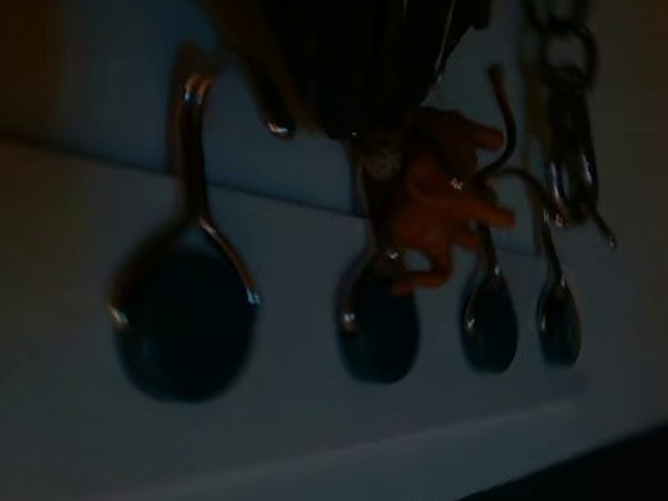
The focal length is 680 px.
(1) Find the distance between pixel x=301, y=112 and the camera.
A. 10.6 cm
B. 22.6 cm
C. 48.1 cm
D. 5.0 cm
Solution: A. 10.6 cm
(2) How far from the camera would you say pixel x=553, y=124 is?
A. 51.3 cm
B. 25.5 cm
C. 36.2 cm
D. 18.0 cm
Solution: D. 18.0 cm
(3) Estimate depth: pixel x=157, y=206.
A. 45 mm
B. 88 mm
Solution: B. 88 mm
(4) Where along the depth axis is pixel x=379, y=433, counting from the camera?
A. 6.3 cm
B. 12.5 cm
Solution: B. 12.5 cm
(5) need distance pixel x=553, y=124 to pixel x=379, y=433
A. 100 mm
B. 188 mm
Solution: A. 100 mm
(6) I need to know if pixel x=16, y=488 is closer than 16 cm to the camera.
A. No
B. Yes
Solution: B. Yes
